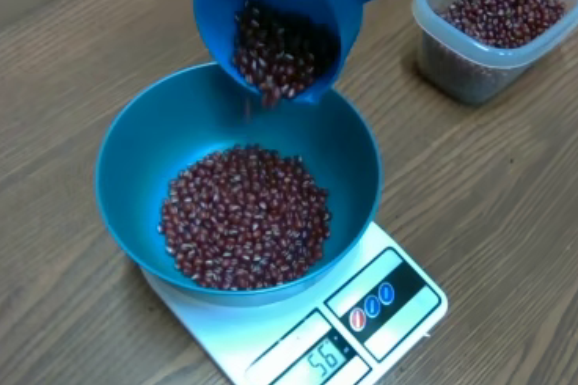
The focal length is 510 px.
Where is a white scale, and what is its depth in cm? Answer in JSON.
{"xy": [303, 349], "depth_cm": 33.8}
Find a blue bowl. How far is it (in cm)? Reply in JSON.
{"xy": [195, 115], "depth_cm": 35.4}
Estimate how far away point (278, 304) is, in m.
0.348
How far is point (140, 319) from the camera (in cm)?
36.1
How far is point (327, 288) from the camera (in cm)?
35.6
